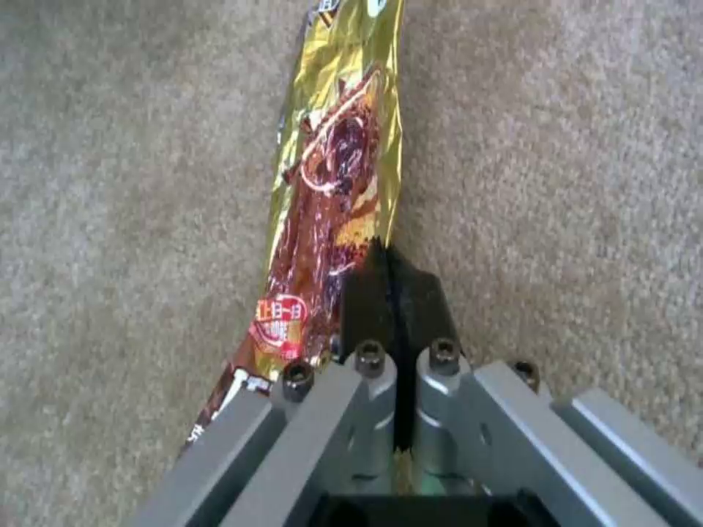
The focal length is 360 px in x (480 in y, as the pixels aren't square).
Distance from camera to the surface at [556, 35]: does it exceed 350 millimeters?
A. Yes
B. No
B
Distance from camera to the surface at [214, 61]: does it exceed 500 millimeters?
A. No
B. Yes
A
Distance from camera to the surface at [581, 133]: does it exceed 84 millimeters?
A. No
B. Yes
B
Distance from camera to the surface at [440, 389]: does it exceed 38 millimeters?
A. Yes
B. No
A
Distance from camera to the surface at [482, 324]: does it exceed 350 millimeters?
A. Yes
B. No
B
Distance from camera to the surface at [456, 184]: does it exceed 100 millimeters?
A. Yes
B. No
A
